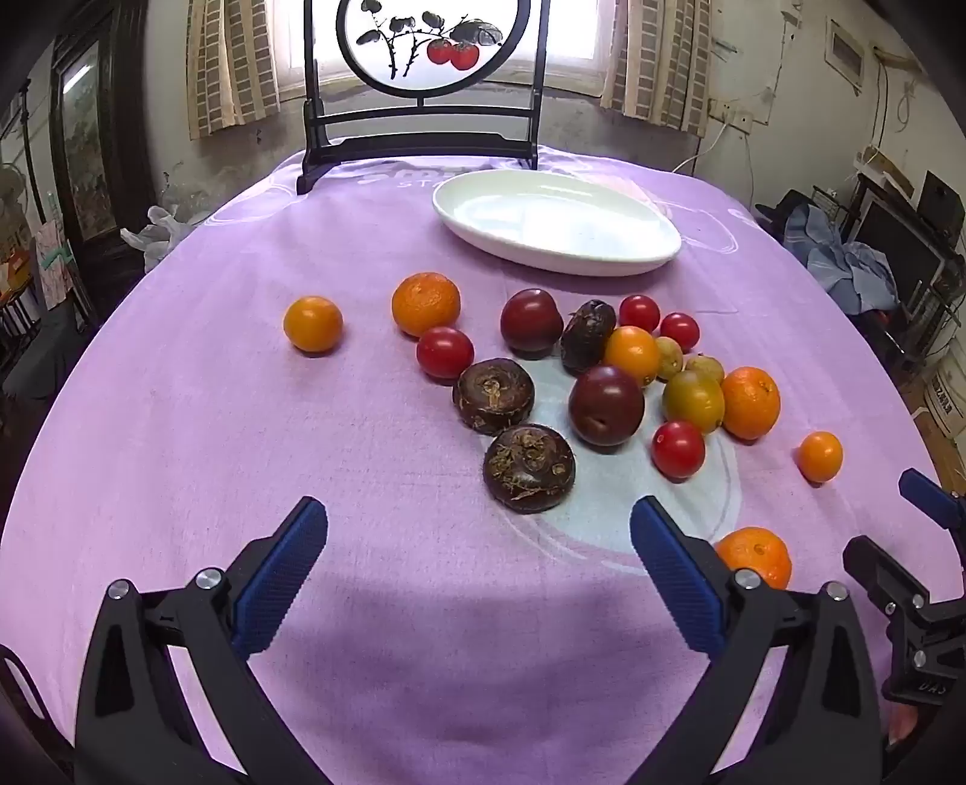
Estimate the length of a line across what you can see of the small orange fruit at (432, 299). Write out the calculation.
Real size ~ 4.4 cm
Edge pixels: (392, 314), (458, 290)
Apparent size = sqrt((458 - 392)**2 + (314 - 290)**2) = 70 px
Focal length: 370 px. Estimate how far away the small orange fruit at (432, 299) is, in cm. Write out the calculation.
Depth = focal length * real size / apparent size = 370 * 4.4 / 70 = 23.3 cm
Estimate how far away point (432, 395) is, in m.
0.206
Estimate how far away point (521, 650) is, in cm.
12.2
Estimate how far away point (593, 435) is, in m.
0.176
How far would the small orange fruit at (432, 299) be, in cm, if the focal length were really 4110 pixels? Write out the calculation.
Depth = focal length * real size / apparent size = 4110 * 4.4 / 70 = 258.3 cm
